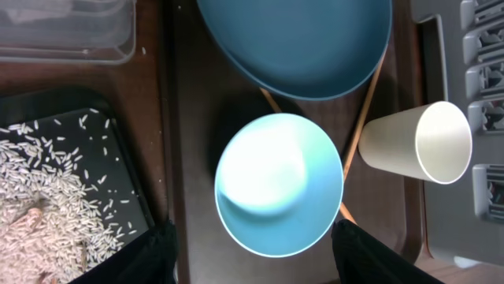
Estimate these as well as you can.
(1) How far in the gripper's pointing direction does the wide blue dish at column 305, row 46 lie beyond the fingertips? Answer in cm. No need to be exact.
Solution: 23 centimetres.
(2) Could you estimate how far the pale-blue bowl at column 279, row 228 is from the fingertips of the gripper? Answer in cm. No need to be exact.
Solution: 15 centimetres.
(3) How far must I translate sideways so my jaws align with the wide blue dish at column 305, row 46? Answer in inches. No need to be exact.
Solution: 2 inches to the right.
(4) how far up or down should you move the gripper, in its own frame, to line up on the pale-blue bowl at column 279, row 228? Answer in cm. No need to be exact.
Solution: 11 centimetres down.
